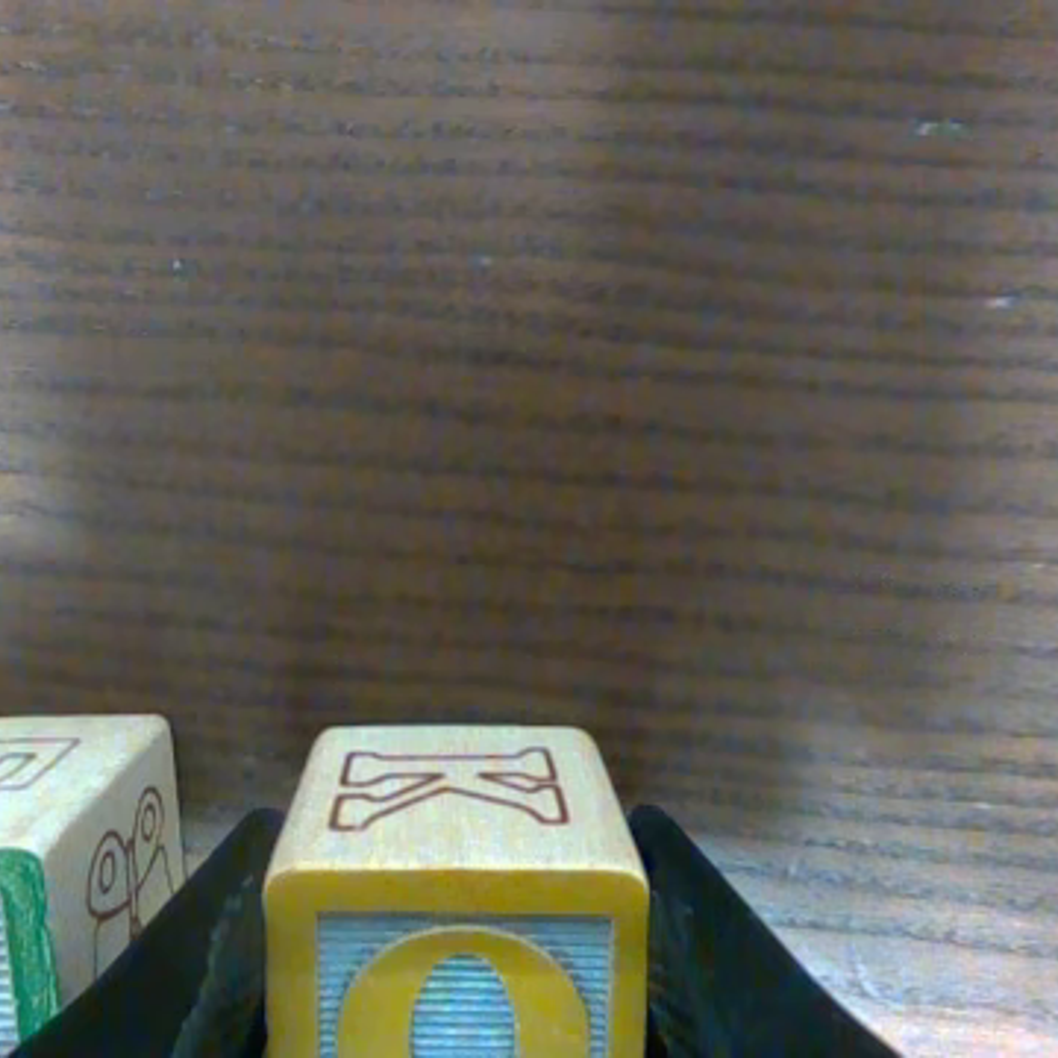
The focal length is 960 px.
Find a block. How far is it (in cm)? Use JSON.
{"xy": [454, 891], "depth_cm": 6.9}
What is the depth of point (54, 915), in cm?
7.6
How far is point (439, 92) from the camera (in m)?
0.092
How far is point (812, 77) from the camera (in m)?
0.090
